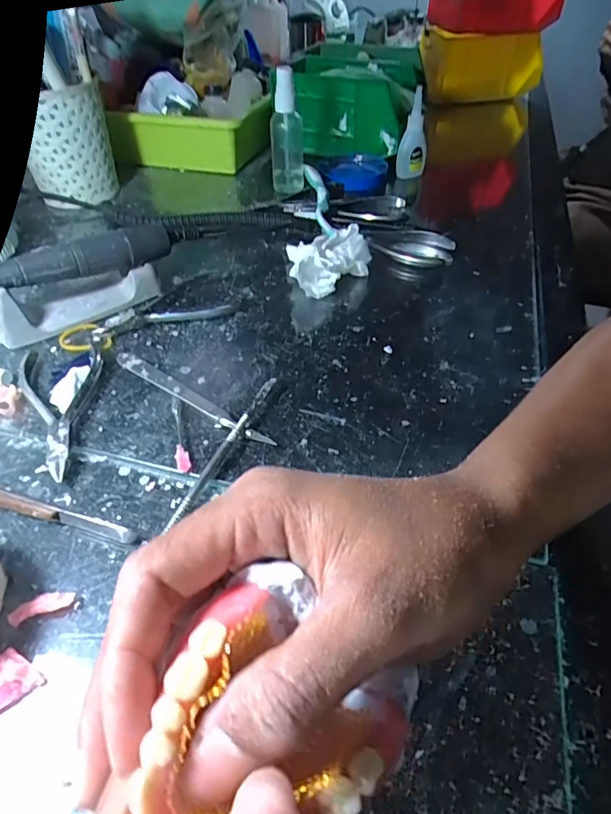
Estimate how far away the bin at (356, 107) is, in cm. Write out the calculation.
Edge pixels: (293, 82), (423, 82)
Actual size parallel to the image plane ≈ 17.6 cm
Size in pixels = 423 − 293 = 130 px
Focal length ≈ 490 px
Distance = focal length × actual size ÷ size in pixels = 490 × 17.6 ÷ 130 = 66.3 cm
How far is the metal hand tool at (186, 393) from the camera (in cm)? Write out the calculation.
Edge pixels: (117, 355), (272, 446)
Actual size parallel to the image plane ≈ 11.5 cm
Size in pixels = √((272 − 117)² + (446 − 355)²) = 180 px
Distance = focal length × actual size ÷ size in pixels = 490 × 11.5 ÷ 180 = 31.3 cm
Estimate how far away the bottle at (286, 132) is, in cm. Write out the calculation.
Edge pixels: (283, 65), (288, 197)
Actual size parallel to the image plane ≈ 14.1 cm
Size in pixels = √((288 − 283)² + (197 − 65)²) = 132 px
Distance = focal length × actual size ÷ size in pixels = 490 × 14.1 ÷ 132 = 52.3 cm
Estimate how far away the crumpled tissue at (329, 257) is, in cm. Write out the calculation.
Edge pixels: (289, 276), (369, 250)
Actual size parallel to the image plane ≈ 7.0 cm
Size in pixels = √((369 − 289)² + (276 − 250)²) = 84 px
Distance = focal length × actual size ÷ size in pixels = 490 × 7.0 ÷ 84 = 40.8 cm
